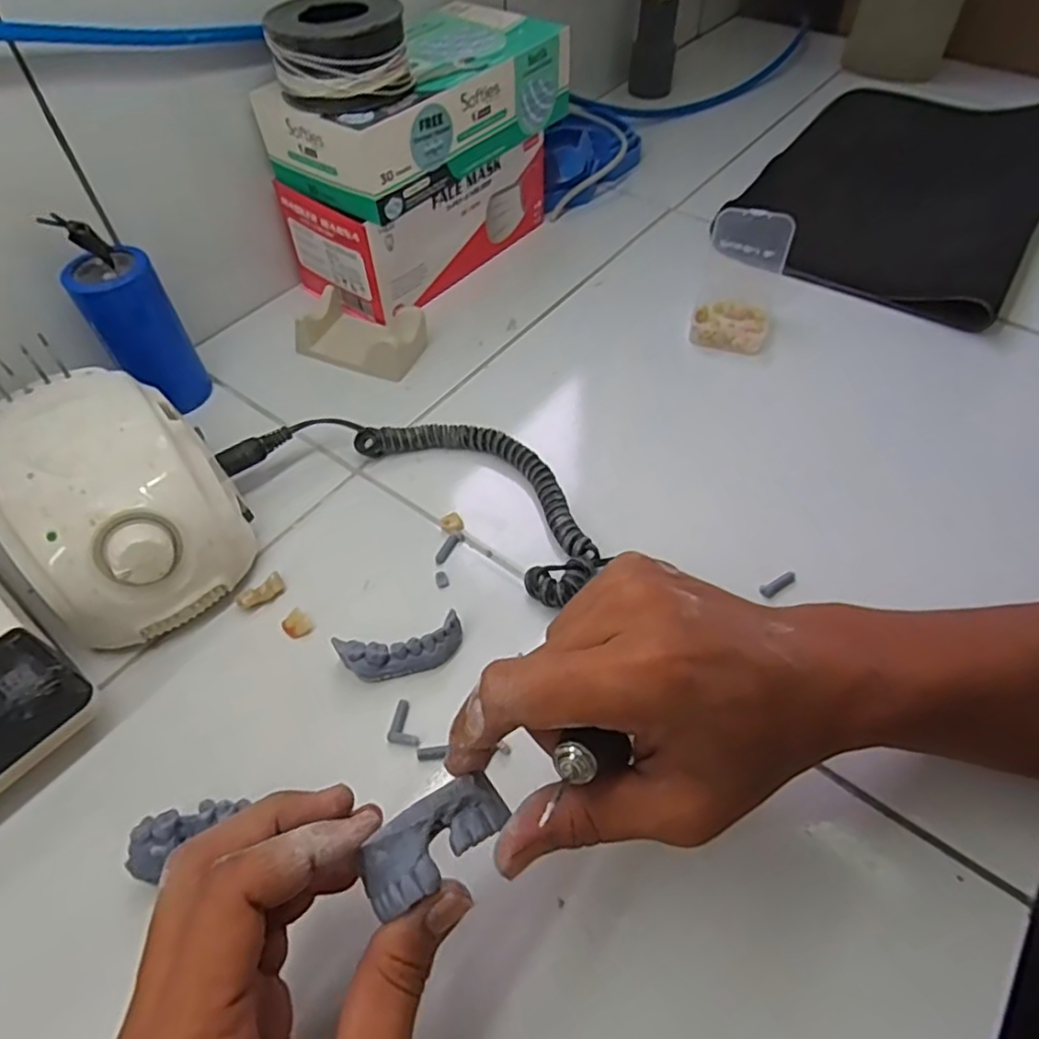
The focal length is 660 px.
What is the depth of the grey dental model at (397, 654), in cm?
34.1
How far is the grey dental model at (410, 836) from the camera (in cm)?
23.0
